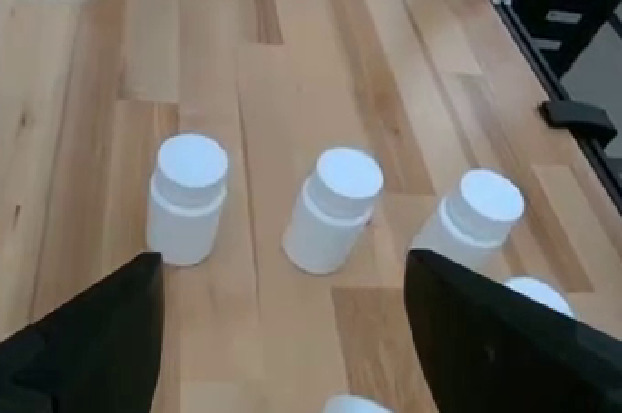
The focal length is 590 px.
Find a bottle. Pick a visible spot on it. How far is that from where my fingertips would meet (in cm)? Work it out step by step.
Where the fingertips would meet: pixel (292, 278), depth ≈ 11.0 cm
Bottle: pixel (345, 182), depth ≈ 30.1 cm
Ahead = object depth − fingertip depth = 30.1 − 11.0 = 19.1 cm
Right of the fingertips ≈ 4.5 cm
Down from the fingertips ≈ -1.6 cm
Straight-line distance = √(ahead² + right² + down²) = √(19.1² + 4.5² + (-1.6)²) = 19.7 cm
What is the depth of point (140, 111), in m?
0.41
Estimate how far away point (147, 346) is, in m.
0.09
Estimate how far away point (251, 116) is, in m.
0.42
